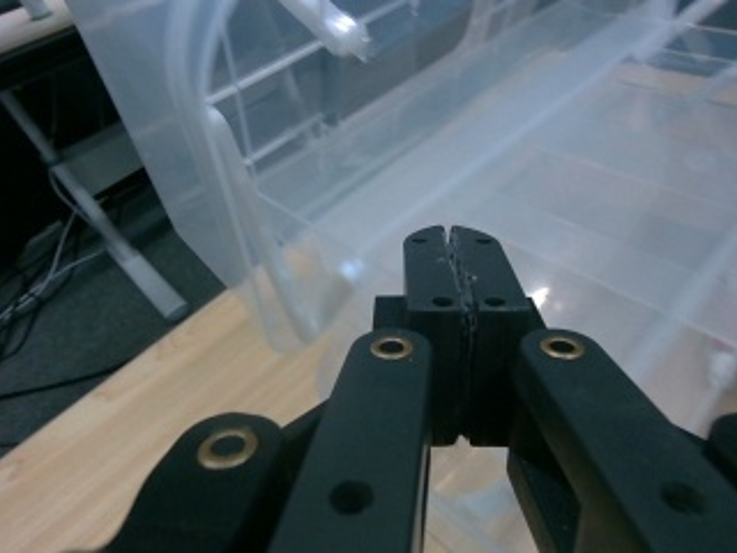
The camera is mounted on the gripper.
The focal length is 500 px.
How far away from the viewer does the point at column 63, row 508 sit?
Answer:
approximately 13.4in
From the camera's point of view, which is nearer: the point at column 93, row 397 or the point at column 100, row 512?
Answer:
the point at column 100, row 512
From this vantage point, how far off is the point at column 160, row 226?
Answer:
approximately 70.1in
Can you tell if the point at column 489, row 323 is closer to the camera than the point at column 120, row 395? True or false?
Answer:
true
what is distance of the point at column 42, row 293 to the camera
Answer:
approximately 64.6in
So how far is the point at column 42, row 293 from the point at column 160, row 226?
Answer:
approximately 15.7in
